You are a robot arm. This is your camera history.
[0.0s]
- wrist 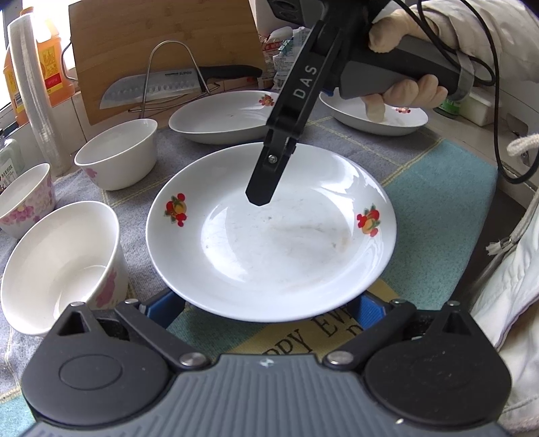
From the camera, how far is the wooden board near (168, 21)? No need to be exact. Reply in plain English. 31 cm or so.
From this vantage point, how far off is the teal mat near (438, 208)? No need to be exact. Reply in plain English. I'd say 21 cm.
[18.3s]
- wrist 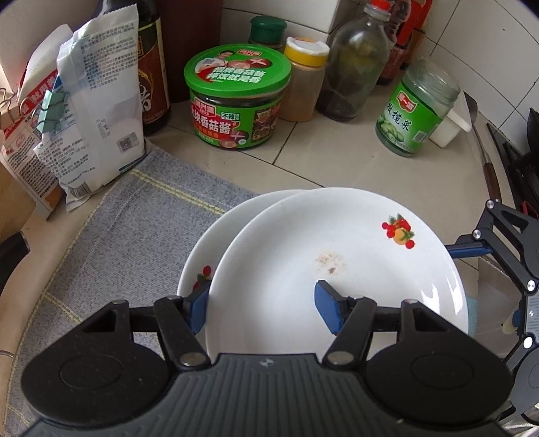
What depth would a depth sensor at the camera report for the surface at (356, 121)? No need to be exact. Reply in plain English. Depth: 31 cm.
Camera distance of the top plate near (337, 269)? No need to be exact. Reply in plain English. I'd say 16 cm.
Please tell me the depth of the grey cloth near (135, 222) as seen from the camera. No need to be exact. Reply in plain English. Roughly 20 cm from the viewpoint.
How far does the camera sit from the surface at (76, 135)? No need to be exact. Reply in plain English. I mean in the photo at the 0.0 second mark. It's 36 cm away.
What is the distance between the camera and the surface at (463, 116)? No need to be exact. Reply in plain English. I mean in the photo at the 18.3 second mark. The surface at (463, 116) sits about 27 cm away.
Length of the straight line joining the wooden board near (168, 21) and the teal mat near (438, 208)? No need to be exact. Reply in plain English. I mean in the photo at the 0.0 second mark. It comes to 50 cm.
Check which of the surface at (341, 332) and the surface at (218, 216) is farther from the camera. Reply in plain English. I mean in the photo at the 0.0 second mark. Looks like the surface at (218, 216).
